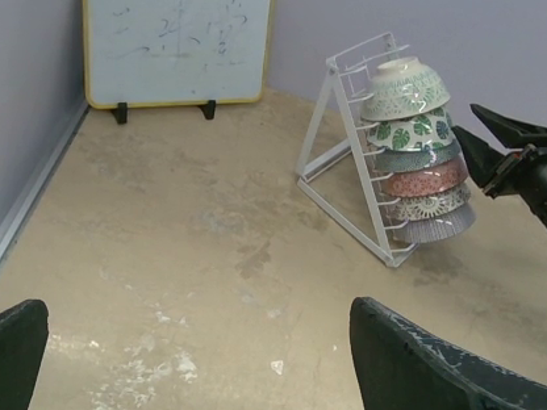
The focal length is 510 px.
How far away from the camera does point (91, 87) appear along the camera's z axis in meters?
0.712

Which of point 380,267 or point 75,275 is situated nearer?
point 75,275

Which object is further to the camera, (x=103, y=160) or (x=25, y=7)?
(x=103, y=160)

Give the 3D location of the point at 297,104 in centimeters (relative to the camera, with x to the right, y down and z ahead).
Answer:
(4.2, -18.1, 93.7)

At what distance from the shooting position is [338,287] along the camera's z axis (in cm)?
70.9

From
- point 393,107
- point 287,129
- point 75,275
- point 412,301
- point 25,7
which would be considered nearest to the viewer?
point 25,7

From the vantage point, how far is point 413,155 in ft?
2.262

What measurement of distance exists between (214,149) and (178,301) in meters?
0.275

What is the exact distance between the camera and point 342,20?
85.5cm

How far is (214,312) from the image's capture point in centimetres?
61.7

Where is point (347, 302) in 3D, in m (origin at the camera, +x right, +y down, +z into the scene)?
(0.099, 0.132, 0.697)

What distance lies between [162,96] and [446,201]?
438mm

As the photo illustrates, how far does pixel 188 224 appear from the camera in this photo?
0.686 m

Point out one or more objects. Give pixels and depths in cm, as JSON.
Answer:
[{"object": "bowls", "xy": [414, 158], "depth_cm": 69.0}]

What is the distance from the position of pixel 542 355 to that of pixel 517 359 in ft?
0.162

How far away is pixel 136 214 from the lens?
0.663 metres

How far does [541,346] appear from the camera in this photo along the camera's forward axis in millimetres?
774

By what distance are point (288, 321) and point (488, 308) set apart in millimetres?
332
